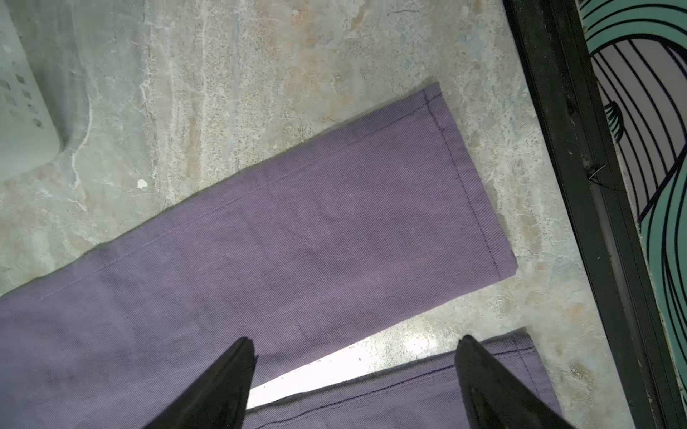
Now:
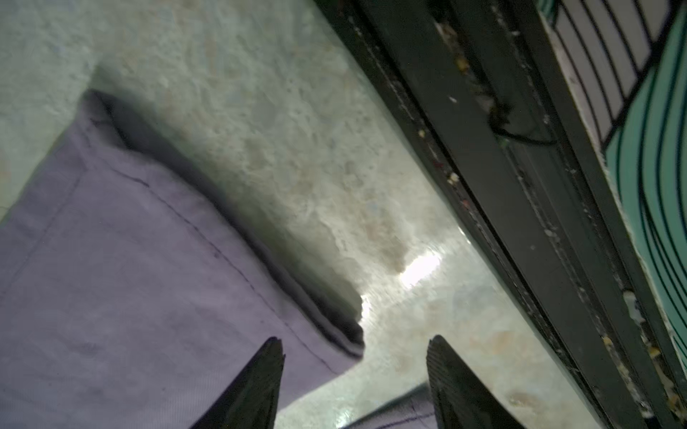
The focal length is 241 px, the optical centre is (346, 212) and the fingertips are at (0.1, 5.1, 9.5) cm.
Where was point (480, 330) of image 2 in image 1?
[563, 297]
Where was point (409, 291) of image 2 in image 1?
[528, 250]
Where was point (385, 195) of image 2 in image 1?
[533, 184]
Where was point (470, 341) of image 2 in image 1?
[555, 304]
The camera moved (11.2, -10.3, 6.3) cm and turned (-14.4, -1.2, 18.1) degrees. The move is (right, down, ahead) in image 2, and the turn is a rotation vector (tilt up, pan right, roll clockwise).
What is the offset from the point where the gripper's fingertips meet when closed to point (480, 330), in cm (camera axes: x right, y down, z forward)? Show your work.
Same point in image 1: (563, 297)
Lens distortion: small
Corrected for the turn = (563, 297) rotated by (14.4, 1.2, -18.1) degrees = (574, 164)
Parallax in y = 164 - 330 = -166 px
Pixels from centre = 164 - 212 = -48 px
Depth = (focal length × move down - pixels from centre × move ahead) / parallax = (241 × (-10.3) - (-48) × 6.3) / (-166) = (-2482.3 - (-302.4)) / (-166) = -2179.9 / (-166) = 13.1 cm
Right of the camera ≈ 7.3 cm
Down from the camera ≈ 6.0 cm
From the fingertips = (right, down, depth) - fingertips = (7.3, 6.0, 13.1) - (0.1, 5.1, 9.5) = (7.2, 0.9, 3.6) cm
Between the fingers? no
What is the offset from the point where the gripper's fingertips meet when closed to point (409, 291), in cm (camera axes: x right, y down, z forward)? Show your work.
Same point in image 1: (528, 250)
Lens distortion: small
Corrected for the turn = (528, 250) rotated by (14.4, 1.2, -18.1) degrees = (533, 129)
Parallax in y = 129 - 291 = -162 px
Pixels from centre = 129 - 212 = -83 px
Depth = (focal length × move down - pixels from centre × move ahead) / parallax = (241 × (-10.3) - (-83) × 6.3) / (-162) = (-2482.3 - (-522.9)) / (-162) = -1959.4 / (-162) = 12.1 cm
Right of the camera ≈ 3.2 cm
Down from the camera ≈ 3.7 cm
From the fingertips = (right, down, depth) - fingertips = (3.2, 3.7, 12.1) - (0.1, 5.1, 9.5) = (3.1, -1.4, 2.6) cm
Between the fingers? no
